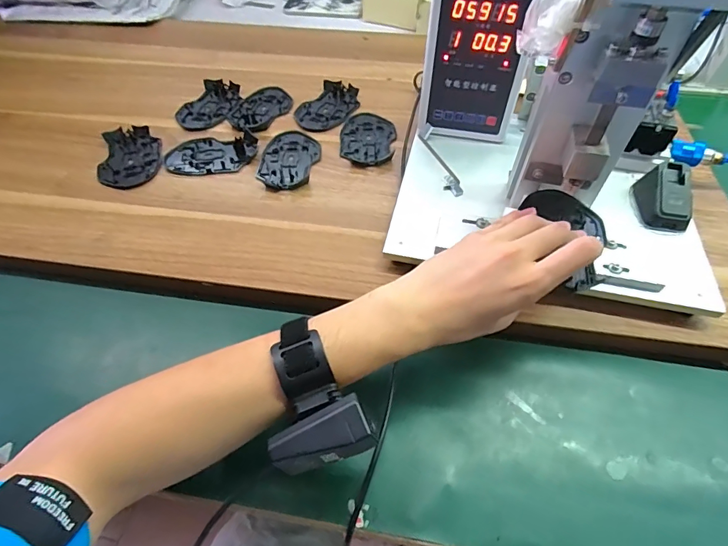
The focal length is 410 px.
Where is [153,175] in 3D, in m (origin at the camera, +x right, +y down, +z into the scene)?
(-0.265, -0.123, 0.515)

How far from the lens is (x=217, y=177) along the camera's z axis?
0.512 m

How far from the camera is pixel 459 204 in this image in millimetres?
441

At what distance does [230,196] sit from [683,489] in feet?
1.689

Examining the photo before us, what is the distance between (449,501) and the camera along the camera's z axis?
1.044 ft

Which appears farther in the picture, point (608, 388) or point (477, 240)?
point (608, 388)

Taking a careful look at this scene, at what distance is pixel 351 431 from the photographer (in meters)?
0.265

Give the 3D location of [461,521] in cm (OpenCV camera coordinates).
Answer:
(7.3, 18.6, 31.1)

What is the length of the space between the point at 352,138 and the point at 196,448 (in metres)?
0.415

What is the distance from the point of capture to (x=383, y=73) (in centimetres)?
64.3

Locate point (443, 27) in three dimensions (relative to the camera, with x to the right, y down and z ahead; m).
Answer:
(0.082, -0.254, 0.423)

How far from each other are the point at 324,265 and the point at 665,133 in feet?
1.256

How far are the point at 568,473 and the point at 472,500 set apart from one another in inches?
3.22

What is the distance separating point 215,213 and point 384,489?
340 millimetres

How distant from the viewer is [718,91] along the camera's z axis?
668 millimetres

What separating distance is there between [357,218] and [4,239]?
15.63 inches

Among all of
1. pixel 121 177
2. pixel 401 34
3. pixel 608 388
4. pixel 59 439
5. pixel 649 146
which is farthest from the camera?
pixel 401 34

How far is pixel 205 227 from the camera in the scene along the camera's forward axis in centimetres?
46.3

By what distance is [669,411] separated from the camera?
13.93 inches

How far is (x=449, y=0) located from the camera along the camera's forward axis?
1.328ft

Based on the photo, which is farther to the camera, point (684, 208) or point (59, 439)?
point (684, 208)

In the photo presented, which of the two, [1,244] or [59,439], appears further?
[1,244]

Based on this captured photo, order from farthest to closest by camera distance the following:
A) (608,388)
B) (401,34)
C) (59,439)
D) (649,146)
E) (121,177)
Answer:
(401,34), (121,177), (649,146), (608,388), (59,439)
